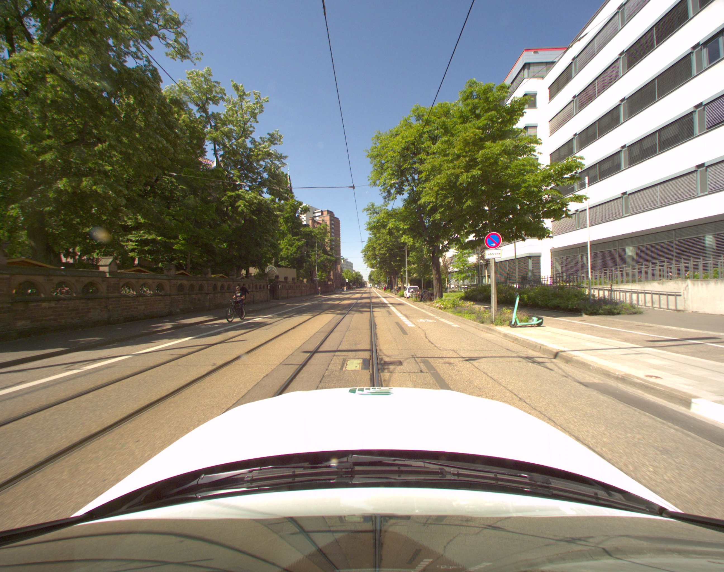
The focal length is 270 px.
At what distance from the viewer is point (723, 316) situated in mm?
9249

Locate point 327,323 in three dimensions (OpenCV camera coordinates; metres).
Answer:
(-1.64, 1.60, 11.15)

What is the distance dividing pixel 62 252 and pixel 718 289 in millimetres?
32836

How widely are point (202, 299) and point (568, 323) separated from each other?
1969cm

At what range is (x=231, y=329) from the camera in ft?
34.8

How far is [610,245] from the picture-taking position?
18.9 meters

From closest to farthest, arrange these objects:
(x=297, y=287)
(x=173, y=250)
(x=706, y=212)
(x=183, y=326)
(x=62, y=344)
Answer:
1. (x=62, y=344)
2. (x=183, y=326)
3. (x=706, y=212)
4. (x=173, y=250)
5. (x=297, y=287)

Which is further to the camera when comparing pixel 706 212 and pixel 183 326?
pixel 706 212

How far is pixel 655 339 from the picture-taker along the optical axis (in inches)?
258

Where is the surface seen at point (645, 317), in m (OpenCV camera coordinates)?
(10.17, 1.18, 9.89)

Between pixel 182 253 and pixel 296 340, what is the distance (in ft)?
68.9

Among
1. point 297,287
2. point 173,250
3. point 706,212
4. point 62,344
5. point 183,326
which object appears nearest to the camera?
point 62,344

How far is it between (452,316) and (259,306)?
16.2 m

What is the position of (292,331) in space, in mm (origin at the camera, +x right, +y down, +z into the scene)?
(-2600, 1626, 9448)

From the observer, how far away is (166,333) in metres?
10.6

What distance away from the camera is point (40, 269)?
916 centimetres

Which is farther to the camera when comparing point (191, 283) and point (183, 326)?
point (191, 283)

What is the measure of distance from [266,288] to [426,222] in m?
18.9

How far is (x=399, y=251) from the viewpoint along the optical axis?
44.7 metres

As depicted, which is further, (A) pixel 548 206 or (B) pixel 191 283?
(B) pixel 191 283

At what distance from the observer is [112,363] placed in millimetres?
5946

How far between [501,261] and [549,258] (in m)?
6.18

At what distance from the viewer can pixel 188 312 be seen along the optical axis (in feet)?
53.5
